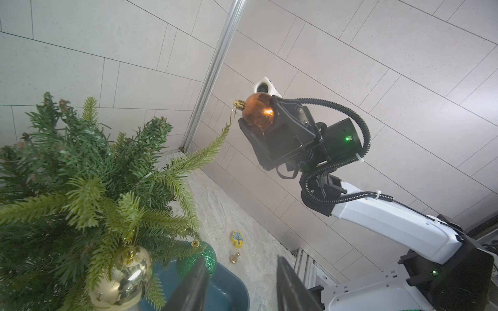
Q1. To get my fingers lined up with the green ornament at pixel <184, 263>, which way and how far do I move sideways, in inches? Round it. Answer in JSON. Use signs: + is left.
A1. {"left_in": 3}

Q2. How far does the arm still need to advance before the fingertips are even with the green ornament at pixel <184, 263>, in inches? Round it. Answer in JSON.
A2. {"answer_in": 3}

Q3. In the gripper's own frame, where vertically is the gold ornament at pixel <116, 295> compared with the gripper's line of pointing, in inches? Round it. Answer in JSON. Positive means up.
A3. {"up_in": -3}

Q4. does the gripper need to shift left to line up with the gold ornament at pixel <116, 295>
Answer in JSON.
A4. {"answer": true}

Q5. How far is the gold ornament at pixel <116, 295> from me, looking through this camera, in inches? Round it. Answer in JSON.
A5. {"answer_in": 6}

